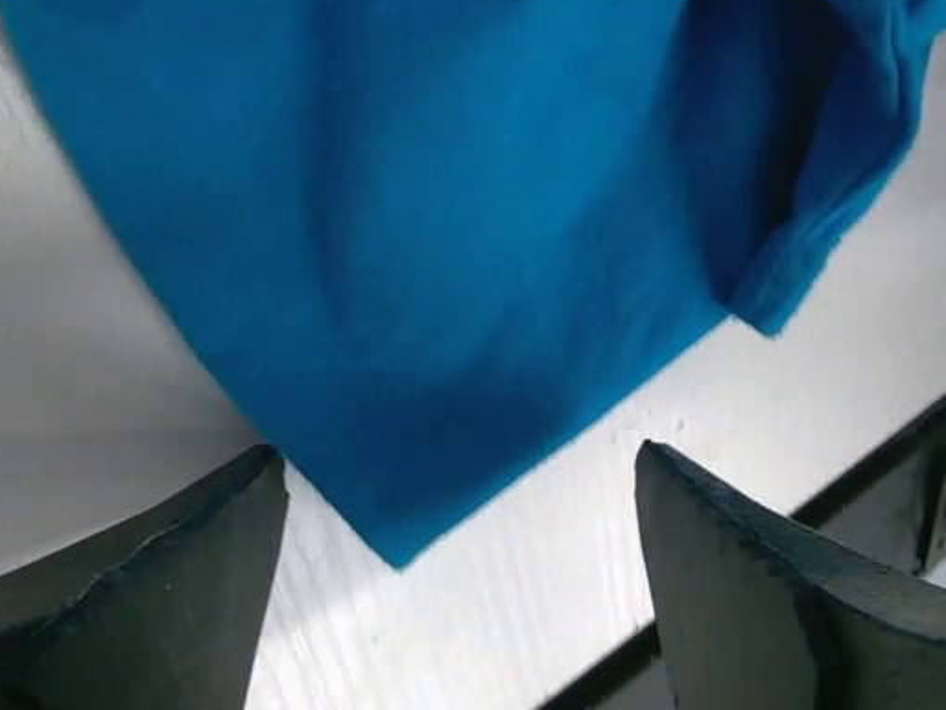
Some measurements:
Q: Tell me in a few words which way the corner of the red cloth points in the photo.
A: The cloth is blue; its corner points down.
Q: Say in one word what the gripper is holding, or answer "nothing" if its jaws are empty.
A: Nothing
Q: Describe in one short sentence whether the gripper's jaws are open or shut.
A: The gripper's jaws are open.
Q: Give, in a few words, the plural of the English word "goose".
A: The plural is "geese".
Q: How far are the tips of the gripper jaws from the blue t-shirt near [452, 190]? Roughly is fine.
A: Roughly 5 centimetres.
